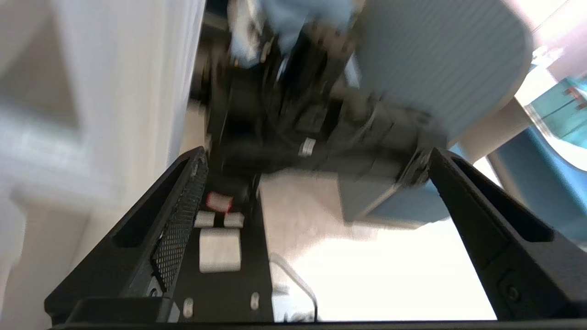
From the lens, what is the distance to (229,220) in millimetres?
490

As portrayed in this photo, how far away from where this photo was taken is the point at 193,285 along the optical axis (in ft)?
1.352

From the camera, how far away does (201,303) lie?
0.405 meters

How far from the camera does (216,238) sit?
18.32 inches
